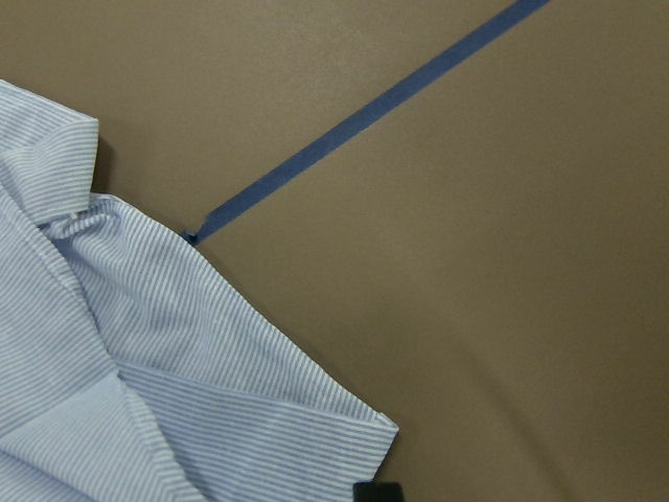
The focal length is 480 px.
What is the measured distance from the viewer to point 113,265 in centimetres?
22.6

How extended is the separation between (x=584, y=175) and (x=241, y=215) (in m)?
0.163

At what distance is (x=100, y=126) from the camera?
25.7 centimetres

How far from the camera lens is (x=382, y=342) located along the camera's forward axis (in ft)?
0.718

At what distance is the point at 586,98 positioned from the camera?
0.230 meters

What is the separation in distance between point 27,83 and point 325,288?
205mm

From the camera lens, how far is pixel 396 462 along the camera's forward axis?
0.209m

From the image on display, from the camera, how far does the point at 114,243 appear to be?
0.772ft

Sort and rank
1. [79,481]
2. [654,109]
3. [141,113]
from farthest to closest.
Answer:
[141,113] > [654,109] > [79,481]

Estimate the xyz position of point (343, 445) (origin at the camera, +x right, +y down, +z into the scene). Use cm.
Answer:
(0.3, 8.3, 20.6)

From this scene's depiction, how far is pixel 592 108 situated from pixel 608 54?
2.9cm

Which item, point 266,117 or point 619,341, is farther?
point 266,117

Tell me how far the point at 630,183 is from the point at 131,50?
0.262 m

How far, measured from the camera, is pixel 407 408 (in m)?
0.213

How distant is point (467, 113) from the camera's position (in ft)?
0.769

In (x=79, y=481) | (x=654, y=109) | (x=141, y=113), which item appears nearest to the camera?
(x=79, y=481)

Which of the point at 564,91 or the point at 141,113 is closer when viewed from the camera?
the point at 564,91

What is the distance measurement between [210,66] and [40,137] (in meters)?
0.097

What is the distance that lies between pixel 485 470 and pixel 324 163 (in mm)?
156

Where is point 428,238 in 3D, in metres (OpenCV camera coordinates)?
(0.043, -0.005, 0.225)

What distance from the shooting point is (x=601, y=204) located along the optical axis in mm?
220

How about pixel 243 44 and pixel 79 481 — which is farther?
pixel 243 44

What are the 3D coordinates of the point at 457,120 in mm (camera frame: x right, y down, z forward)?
(59, -62, 234)
